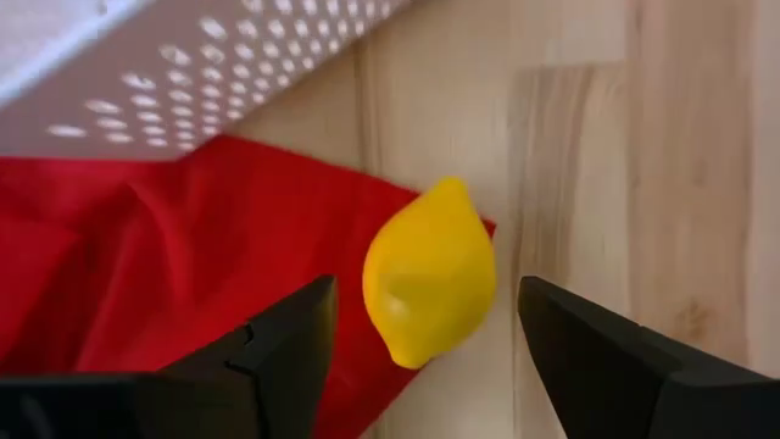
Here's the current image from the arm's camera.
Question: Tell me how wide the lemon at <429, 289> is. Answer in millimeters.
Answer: 47

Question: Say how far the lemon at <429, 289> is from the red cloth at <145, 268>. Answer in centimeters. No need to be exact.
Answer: 12

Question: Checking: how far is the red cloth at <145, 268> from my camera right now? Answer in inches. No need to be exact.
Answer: 6

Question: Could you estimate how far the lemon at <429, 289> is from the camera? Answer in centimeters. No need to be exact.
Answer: 12

